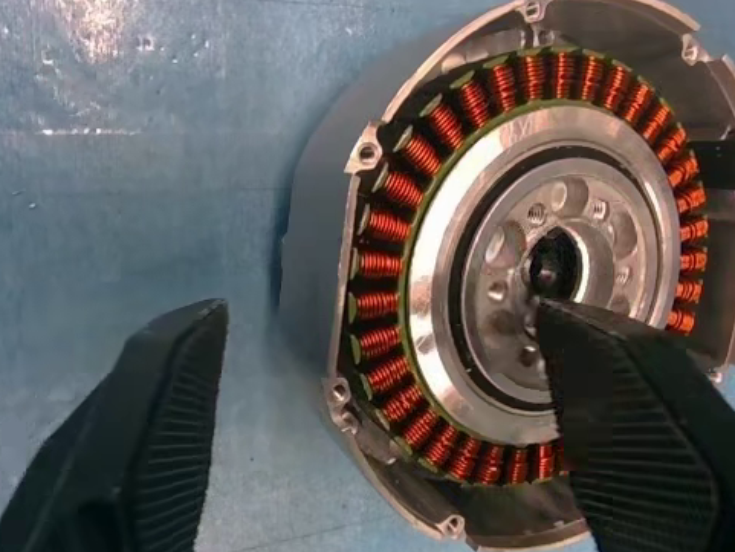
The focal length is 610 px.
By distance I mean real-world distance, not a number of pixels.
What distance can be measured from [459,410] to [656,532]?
0.145ft

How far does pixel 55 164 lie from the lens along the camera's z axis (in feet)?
0.336

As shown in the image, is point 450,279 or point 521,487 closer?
point 450,279

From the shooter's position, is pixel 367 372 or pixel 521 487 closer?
pixel 367 372

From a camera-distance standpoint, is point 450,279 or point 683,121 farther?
point 683,121

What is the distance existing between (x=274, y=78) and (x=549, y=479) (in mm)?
97

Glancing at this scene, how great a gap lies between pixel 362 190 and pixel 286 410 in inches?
2.27

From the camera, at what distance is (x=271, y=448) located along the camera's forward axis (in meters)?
0.134

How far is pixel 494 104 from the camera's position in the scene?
105 mm

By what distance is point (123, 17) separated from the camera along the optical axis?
103 mm

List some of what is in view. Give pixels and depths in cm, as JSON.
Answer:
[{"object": "motor housing", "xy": [526, 266], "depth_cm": 11.2}]

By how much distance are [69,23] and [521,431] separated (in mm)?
111

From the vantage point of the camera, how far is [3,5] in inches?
3.68

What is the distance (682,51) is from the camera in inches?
4.77

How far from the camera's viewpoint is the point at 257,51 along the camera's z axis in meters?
0.116

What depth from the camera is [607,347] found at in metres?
0.083

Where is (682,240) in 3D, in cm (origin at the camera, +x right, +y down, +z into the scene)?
(6.5, -0.7, 13.1)

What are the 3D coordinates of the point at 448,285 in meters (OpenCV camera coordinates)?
(0.014, 0.002, 0.109)
